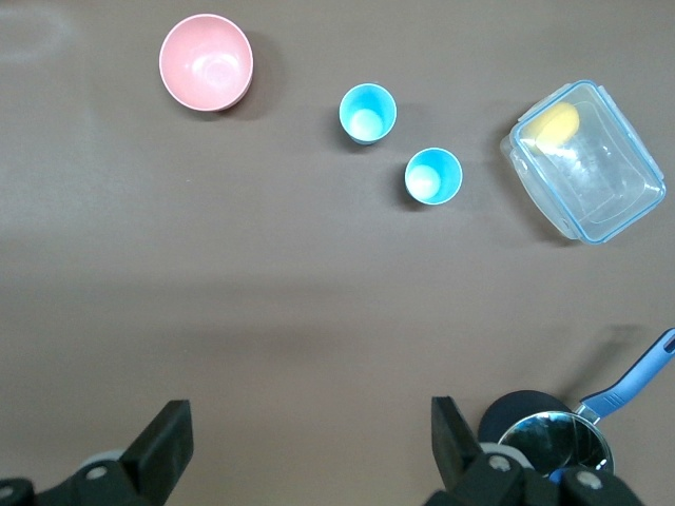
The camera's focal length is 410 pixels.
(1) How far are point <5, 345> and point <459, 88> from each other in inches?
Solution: 33.1
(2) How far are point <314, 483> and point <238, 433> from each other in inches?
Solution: 5.9
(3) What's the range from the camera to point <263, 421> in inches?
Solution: 26.2
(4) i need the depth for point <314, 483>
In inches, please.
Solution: 26.4
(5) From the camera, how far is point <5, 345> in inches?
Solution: 26.4
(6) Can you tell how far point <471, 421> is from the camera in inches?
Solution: 25.7
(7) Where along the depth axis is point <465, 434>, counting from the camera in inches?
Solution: 4.7
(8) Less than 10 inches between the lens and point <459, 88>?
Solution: No.
